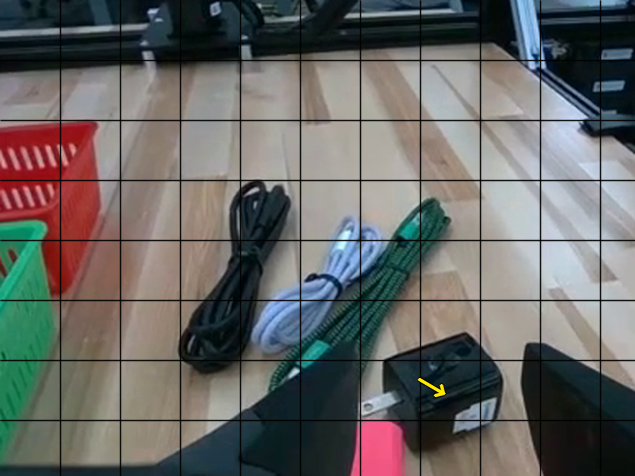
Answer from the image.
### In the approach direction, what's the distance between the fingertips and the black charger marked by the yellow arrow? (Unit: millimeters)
About 79 millimeters

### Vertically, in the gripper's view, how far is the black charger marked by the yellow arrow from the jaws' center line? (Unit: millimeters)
55 millimeters down

